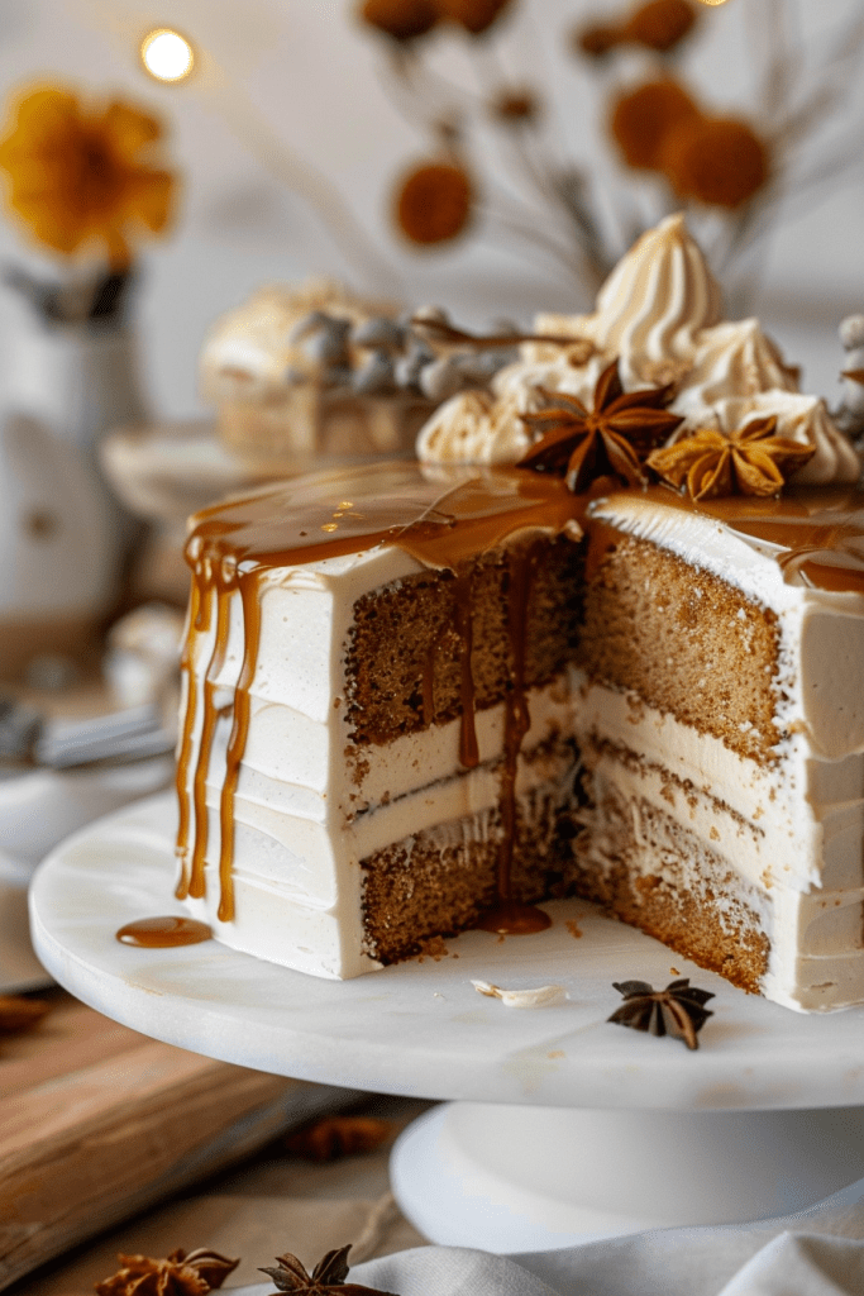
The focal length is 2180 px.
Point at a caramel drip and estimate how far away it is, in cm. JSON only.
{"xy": [511, 747], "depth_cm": 50.5}
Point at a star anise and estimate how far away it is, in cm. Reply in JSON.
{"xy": [733, 461], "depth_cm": 48.0}
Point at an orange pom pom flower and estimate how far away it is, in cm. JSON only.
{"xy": [715, 161], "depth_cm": 65.7}
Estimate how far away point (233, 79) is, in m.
0.953
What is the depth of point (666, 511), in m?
0.481
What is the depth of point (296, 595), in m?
0.459
